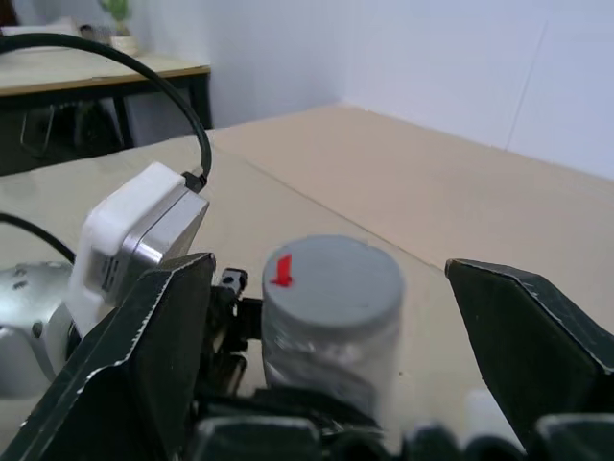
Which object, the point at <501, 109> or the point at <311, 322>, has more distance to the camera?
the point at <501, 109>
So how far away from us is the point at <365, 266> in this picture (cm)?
12.0 centimetres
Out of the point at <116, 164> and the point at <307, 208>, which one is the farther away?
the point at <116, 164>
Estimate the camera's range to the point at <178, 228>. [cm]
13.0 centimetres
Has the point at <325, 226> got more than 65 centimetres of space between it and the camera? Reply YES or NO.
NO
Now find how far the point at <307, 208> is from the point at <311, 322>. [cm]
36.5 centimetres
